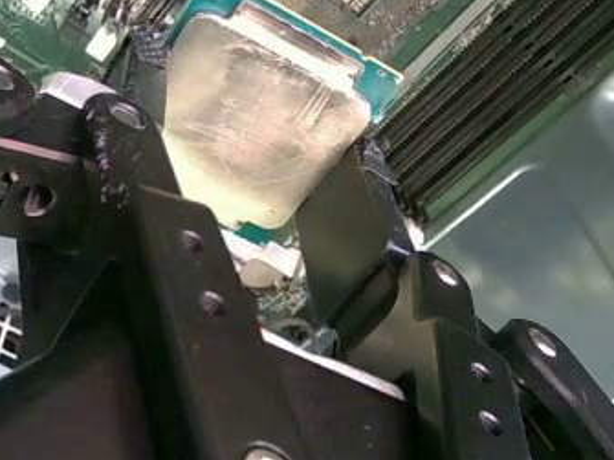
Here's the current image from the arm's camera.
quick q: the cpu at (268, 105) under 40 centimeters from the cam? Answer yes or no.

yes

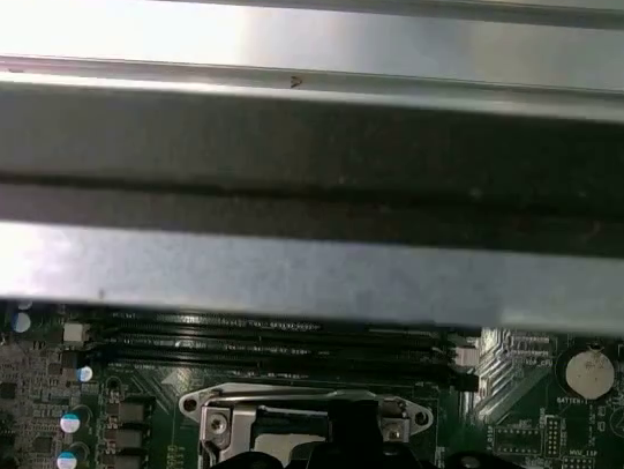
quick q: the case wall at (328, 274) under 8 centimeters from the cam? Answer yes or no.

yes

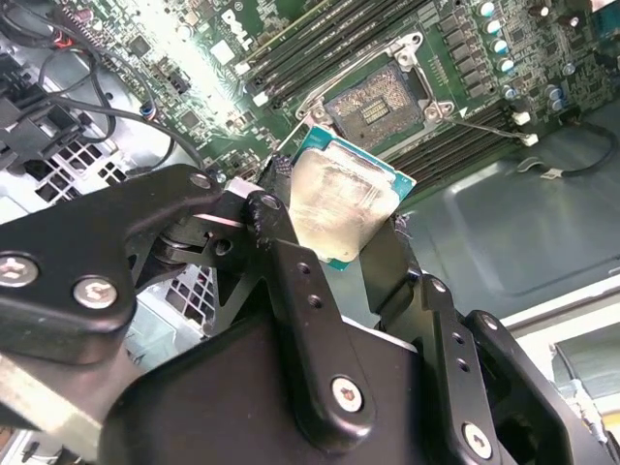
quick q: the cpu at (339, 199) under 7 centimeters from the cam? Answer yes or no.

no

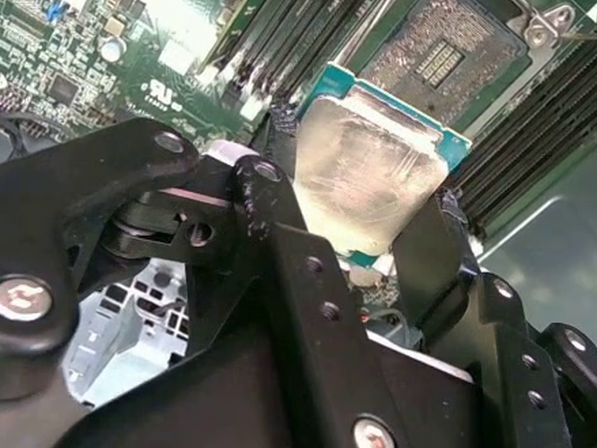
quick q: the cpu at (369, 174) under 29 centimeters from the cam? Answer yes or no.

yes

